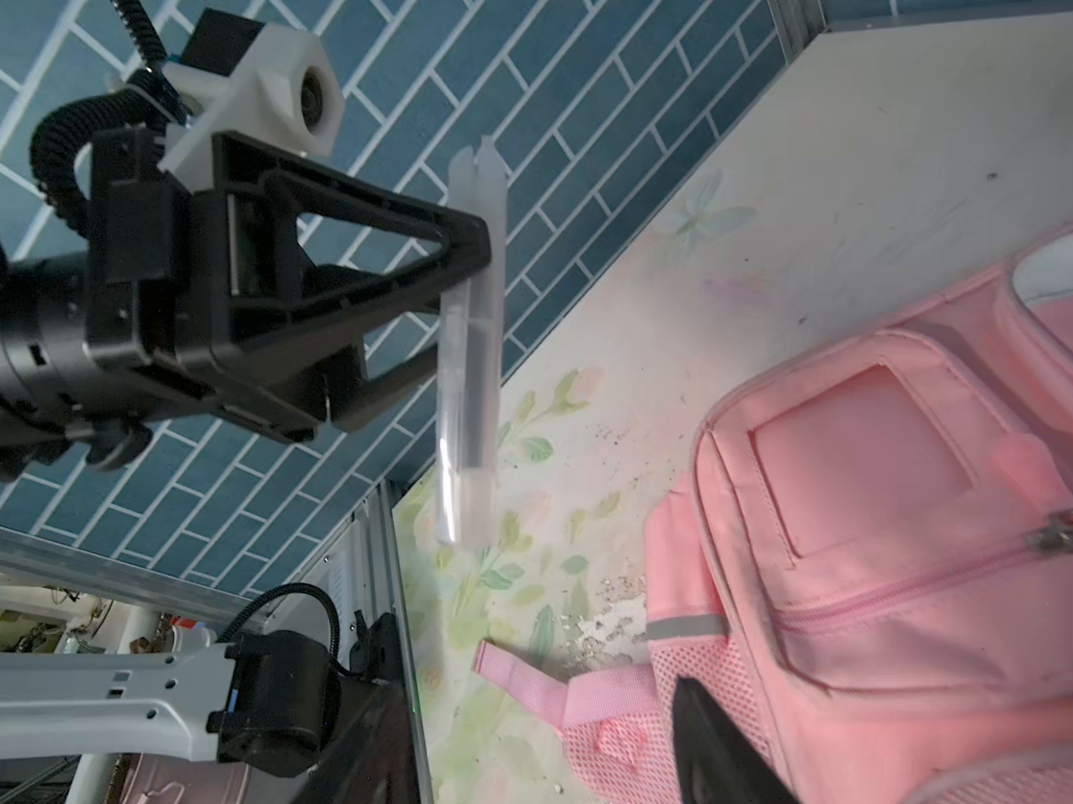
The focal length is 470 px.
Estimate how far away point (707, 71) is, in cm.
54.1
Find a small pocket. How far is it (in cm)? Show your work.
Position in the image: (934, 577)
Edges: (831, 350), (998, 704)
Apparent size = √((998 − 831)² + (704 − 350)²) = 391 px
Physical size ≈ 15.6 cm
Depth = focal length × physical size ÷ apparent size = 470 × 15.6 ÷ 391 = 18.8 cm
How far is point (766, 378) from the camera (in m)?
0.266
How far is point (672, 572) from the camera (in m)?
0.279
